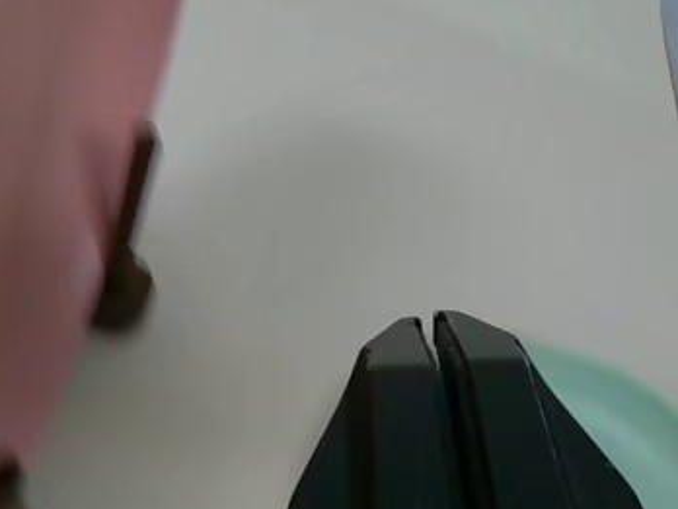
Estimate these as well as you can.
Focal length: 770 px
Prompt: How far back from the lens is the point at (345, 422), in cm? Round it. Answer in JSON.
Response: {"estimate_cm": 7}

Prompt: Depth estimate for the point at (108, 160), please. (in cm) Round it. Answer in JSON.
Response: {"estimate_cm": 21}

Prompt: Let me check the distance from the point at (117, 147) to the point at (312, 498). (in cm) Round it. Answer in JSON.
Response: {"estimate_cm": 17}

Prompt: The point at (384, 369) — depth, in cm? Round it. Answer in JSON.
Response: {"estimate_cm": 8}

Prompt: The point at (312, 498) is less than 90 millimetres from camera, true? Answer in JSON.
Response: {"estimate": true}

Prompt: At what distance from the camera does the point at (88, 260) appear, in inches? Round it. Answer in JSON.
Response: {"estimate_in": 8}

